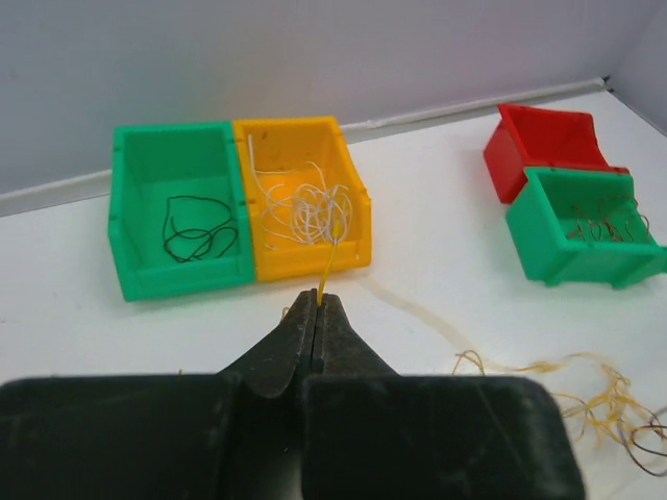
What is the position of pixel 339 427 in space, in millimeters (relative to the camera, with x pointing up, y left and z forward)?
(-13, 0, 32)

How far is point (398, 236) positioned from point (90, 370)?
344 millimetres

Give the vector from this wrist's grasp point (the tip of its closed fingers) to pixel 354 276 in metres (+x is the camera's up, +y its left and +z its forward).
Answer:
(-0.007, -0.026, 0.300)

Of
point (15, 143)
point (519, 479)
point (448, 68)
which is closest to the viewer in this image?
point (519, 479)

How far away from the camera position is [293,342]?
0.096 meters

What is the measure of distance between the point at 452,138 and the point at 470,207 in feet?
0.466

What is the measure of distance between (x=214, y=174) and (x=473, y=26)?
0.413m

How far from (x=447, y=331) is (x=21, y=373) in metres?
0.395

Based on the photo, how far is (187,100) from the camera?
0.472 meters

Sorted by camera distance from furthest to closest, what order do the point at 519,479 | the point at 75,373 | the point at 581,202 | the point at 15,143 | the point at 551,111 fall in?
the point at 551,111, the point at 581,202, the point at 15,143, the point at 75,373, the point at 519,479

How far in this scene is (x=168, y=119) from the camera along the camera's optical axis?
47.9cm

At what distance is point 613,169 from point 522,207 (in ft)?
0.416

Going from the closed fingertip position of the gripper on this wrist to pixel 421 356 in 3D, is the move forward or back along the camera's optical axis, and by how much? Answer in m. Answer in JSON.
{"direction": "forward", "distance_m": 0.256}

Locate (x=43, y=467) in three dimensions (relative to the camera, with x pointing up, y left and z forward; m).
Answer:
(-0.016, 0.022, 0.030)

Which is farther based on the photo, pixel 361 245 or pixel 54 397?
pixel 361 245

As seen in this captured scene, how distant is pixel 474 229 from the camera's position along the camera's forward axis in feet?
1.687

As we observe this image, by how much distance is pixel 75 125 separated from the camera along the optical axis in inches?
17.22

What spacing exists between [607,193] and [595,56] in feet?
1.314

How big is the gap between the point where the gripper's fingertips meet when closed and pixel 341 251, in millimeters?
267

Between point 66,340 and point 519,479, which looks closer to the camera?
point 519,479

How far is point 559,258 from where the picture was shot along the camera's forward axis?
436 millimetres

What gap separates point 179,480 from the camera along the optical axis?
29 mm

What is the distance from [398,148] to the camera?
1.922 feet

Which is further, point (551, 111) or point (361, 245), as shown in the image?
point (551, 111)

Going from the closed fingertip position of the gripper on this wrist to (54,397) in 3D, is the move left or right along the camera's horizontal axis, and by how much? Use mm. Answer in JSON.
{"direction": "left", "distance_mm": 17}

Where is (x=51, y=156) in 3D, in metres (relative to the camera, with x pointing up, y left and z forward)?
(0.111, 0.320, 0.453)

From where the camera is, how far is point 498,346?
0.424 meters
